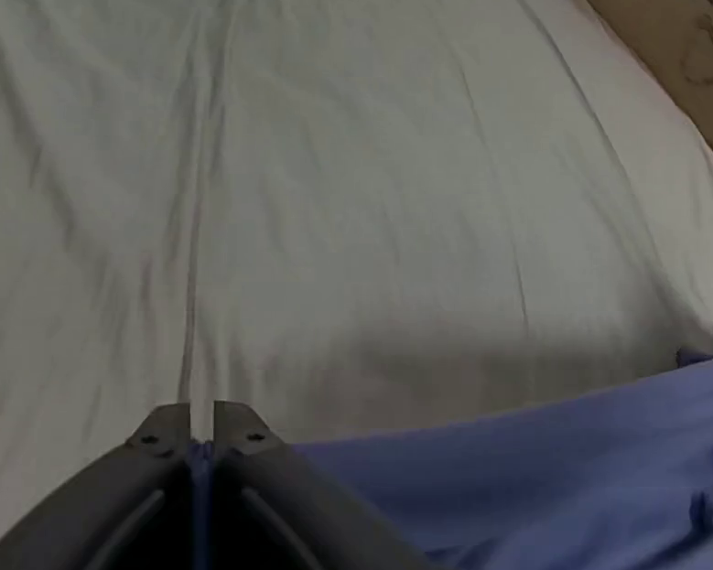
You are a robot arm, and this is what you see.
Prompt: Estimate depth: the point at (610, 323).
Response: Roughly 44.7 cm from the viewpoint.

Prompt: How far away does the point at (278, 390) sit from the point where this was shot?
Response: Roughly 30.2 cm.

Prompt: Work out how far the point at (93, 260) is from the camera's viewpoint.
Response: The depth is 29.4 cm.

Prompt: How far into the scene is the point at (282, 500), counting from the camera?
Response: About 7.9 cm.

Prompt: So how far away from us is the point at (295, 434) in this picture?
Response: 29.2 cm from the camera.

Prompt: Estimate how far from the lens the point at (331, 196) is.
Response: Roughly 39.9 cm from the viewpoint.

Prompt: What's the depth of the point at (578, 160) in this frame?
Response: Roughly 57.2 cm from the viewpoint.

